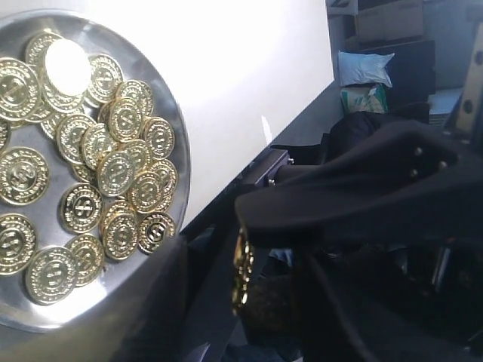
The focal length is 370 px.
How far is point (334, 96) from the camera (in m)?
3.250
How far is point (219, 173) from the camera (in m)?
0.413
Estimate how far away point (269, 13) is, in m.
0.530
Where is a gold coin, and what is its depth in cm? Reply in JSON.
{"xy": [53, 271], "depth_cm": 23.3}
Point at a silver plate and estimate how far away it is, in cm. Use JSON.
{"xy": [19, 313], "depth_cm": 21.5}
